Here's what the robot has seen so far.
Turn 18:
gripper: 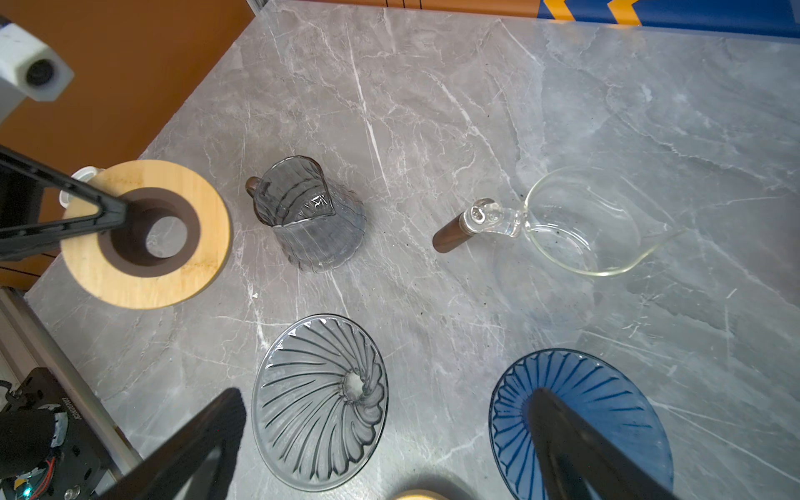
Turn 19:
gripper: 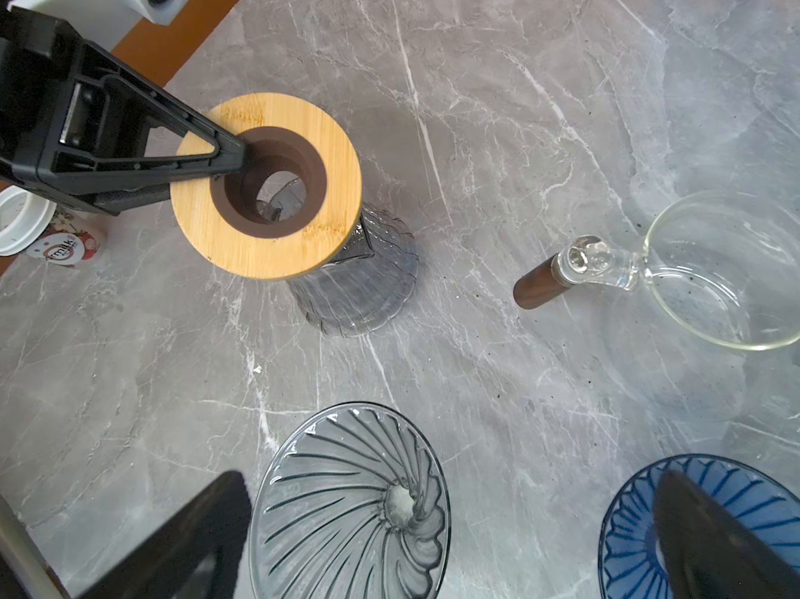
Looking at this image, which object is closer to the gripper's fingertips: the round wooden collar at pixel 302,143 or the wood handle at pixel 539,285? The wood handle
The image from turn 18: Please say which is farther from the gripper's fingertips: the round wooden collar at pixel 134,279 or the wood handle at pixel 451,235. The round wooden collar
